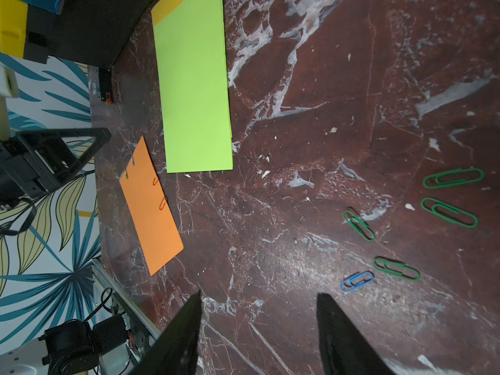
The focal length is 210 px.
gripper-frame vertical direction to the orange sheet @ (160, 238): Down
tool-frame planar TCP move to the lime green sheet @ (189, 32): Left: 0.09 metres and up: 0.13 metres
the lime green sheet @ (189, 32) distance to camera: 0.28 metres
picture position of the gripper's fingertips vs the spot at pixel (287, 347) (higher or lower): Higher
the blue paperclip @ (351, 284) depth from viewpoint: 0.17 metres
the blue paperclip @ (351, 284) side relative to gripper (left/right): Right
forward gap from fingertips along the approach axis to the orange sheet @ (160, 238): 0.24 metres
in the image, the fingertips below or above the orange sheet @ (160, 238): Below
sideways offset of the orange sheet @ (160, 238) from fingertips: Left: 0.18 metres
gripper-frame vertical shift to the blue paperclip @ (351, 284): Down: 0.06 metres
